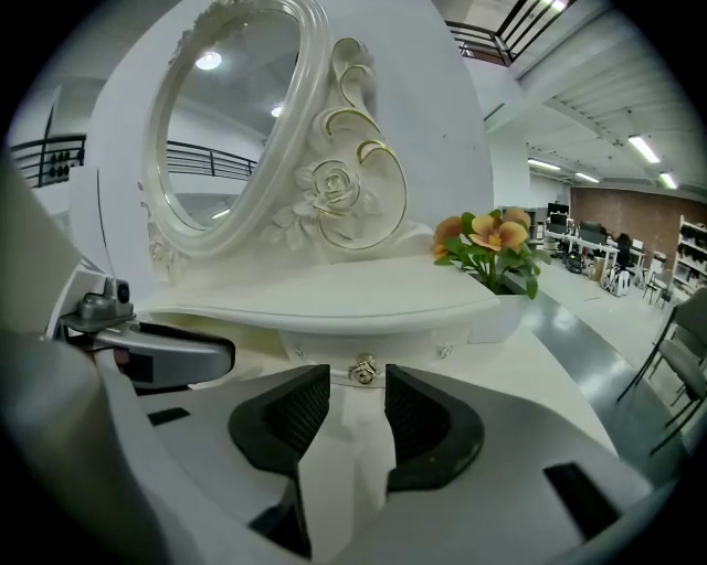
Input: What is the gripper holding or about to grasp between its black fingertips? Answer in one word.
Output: Knob
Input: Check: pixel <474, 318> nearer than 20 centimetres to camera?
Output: Yep.
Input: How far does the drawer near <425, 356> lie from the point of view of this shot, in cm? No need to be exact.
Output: 12 centimetres.
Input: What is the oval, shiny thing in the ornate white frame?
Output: It is a mirror.
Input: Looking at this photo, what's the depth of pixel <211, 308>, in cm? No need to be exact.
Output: 14 centimetres.
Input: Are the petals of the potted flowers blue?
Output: No, the petals are orange and yellowish.
